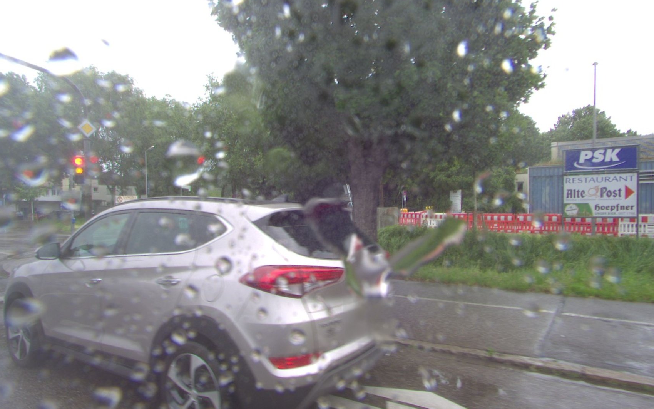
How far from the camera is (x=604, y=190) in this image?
43.1 feet

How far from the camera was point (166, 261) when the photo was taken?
2.77 meters

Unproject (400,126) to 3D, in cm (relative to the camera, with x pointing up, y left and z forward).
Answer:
(154, -151, 788)

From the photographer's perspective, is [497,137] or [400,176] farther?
[400,176]

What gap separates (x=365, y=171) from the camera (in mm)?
8722

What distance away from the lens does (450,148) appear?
807cm

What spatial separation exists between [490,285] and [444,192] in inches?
1100

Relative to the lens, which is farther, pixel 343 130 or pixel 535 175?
pixel 535 175

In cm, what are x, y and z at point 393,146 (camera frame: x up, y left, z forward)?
(123, -147, 842)

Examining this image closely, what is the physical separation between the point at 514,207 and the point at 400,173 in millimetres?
25128

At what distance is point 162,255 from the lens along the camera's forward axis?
2832mm

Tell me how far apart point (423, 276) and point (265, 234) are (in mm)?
6206

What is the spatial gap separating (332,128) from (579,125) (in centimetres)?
5516

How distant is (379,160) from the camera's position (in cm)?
861

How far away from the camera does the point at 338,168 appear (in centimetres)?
997

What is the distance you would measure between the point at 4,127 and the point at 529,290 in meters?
45.0

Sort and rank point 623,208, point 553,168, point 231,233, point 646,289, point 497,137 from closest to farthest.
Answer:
point 231,233, point 646,289, point 497,137, point 623,208, point 553,168

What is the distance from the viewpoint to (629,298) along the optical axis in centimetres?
608

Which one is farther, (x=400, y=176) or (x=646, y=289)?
(x=400, y=176)

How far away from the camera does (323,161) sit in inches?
357

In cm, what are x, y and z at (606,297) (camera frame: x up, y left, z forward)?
(-146, -457, 620)

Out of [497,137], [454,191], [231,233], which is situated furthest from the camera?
[454,191]

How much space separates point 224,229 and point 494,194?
32.1 m
